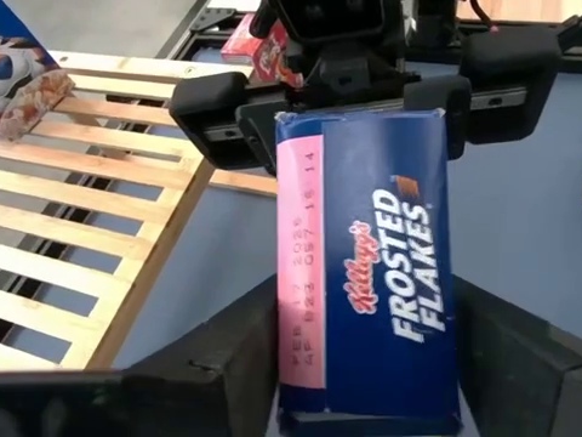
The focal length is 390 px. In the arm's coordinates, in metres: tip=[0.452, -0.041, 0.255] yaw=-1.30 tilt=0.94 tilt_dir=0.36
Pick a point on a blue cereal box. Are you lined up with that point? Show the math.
Blue cereal box: at (361, 243)
Going straight down, the gripper lands at: (364, 291)
Gap right in the picture ≈ 0.002 m
Gap up in the picture ≈ -0.001 m
Picture right, in the arm's axes = (cos(yaw), sin(yaw)) = (cos(-1.30), sin(-1.30)) = (0.267, -0.964)
Picture up, in the arm's axes = (-sin(yaw), cos(yaw)) = (0.964, 0.267)
Move = gap right × picture right + gap up × picture up = 0.002 × (0.267, -0.964) + (-0.001) × (0.964, 0.267) = (0.000, -0.002) m
Target = tip + move = (0.452, -0.041) + (0.000, -0.002) = (0.452, -0.043) m
Distance to move = √(0.000² + (-0.002)²) = 0.002 m
Lined up (within 0.02 m)? 0.002 < 0.02, so yes
